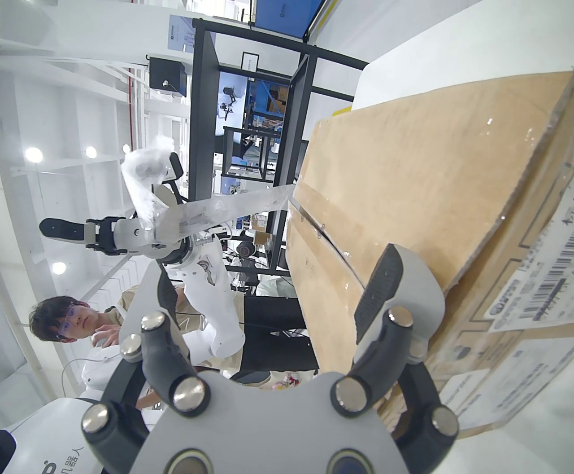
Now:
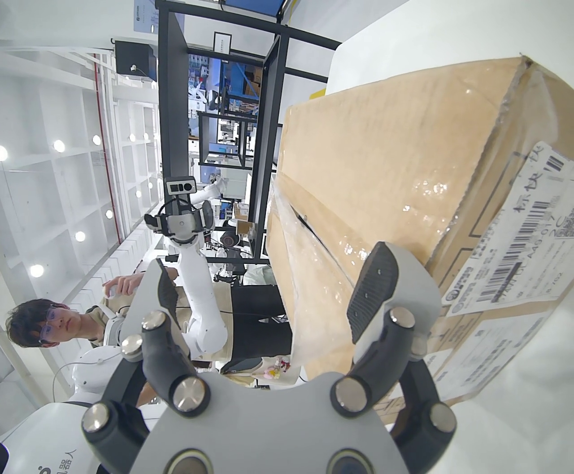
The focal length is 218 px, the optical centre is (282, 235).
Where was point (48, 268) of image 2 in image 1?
[69, 267]
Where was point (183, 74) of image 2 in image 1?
[214, 90]
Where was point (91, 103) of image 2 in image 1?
[123, 115]
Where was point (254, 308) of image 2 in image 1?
[265, 320]
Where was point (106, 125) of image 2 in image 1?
[136, 135]
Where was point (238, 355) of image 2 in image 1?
[247, 366]
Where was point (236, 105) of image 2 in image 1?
[259, 121]
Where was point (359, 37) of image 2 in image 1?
[387, 56]
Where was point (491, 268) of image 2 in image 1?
[537, 282]
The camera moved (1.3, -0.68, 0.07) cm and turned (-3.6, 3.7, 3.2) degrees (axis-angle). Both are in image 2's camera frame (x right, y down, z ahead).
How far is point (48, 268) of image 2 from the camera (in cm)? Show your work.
Same point in image 1: (69, 267)
Lens distortion: too large to triangulate
Estimated depth ≈ 296.0 cm
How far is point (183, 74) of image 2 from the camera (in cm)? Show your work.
Same point in image 1: (214, 90)
Lens distortion: too large to triangulate
Estimated depth ≈ 73.3 cm
